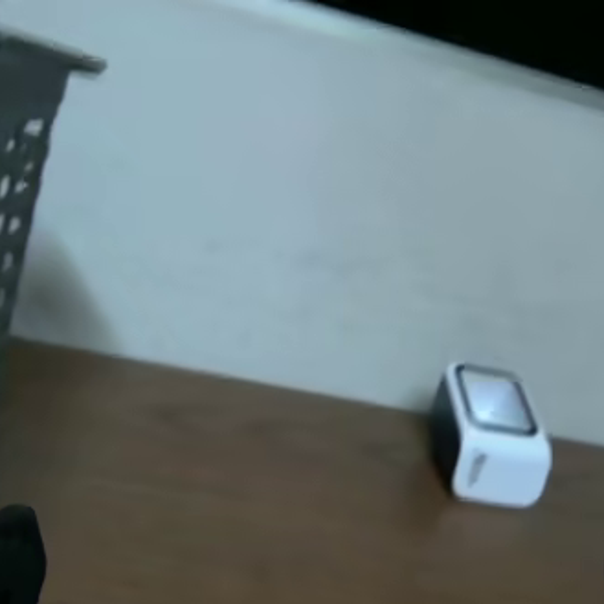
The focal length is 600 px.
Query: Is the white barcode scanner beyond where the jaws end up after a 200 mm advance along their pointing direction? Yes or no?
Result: yes
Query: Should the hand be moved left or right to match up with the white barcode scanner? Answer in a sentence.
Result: To reach the white barcode scanner, the hand has to go right.
